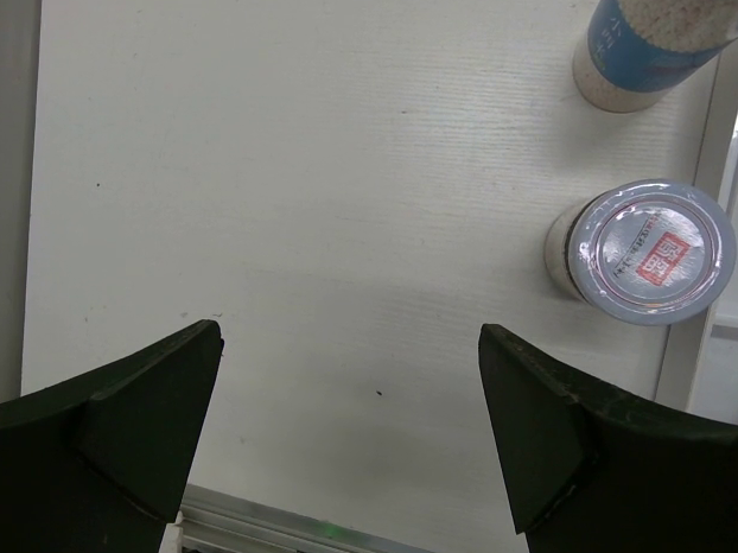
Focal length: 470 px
Please identify which of the point at (619, 21) and the point at (685, 21) is nearest the camera.
The point at (685, 21).
Determine the distance from the point at (646, 153) to the tall bottle @ (659, 39). Give it in metres.
0.10 m.
Of the point at (716, 33) and the point at (363, 37), which is a longer way from the camera?
The point at (363, 37).
how far the point at (363, 37) from the point at (619, 21)
Give it in metres.
0.16 m.
How far does the tall bottle @ (659, 39) lie from the point of view of this shot (metres)?
0.19 m.
What is the distance between the camera and the point at (74, 514) (metres)?
0.08 m.
